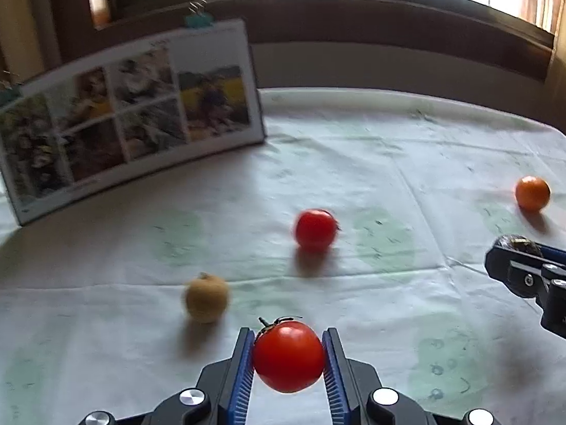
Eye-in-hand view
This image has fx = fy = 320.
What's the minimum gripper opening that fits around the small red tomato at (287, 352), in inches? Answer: 1.0
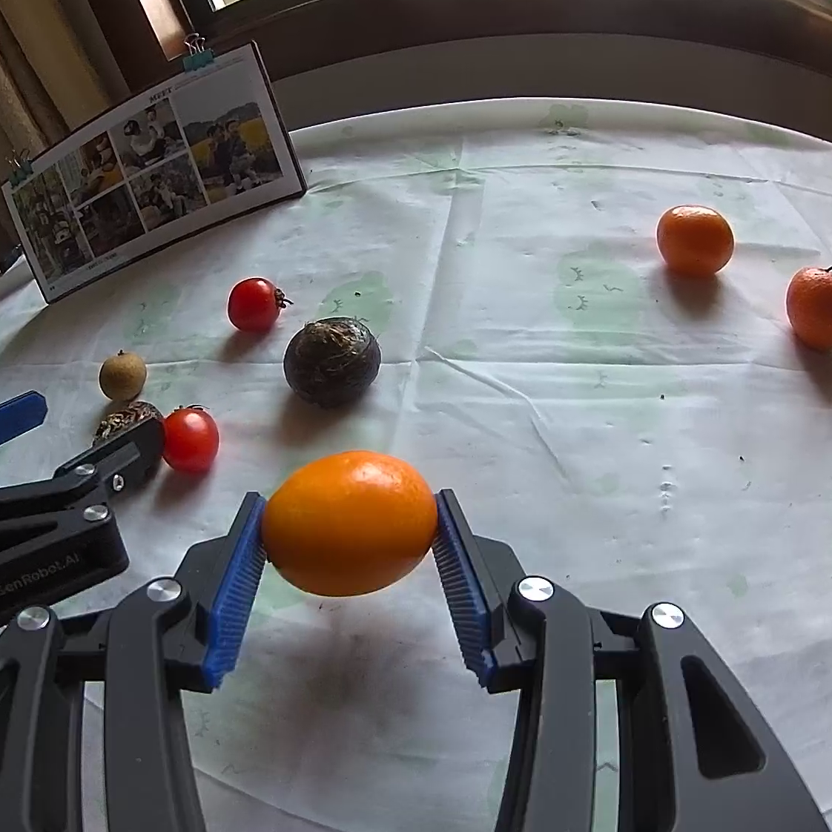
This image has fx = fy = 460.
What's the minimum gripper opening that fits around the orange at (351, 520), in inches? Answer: 1.7
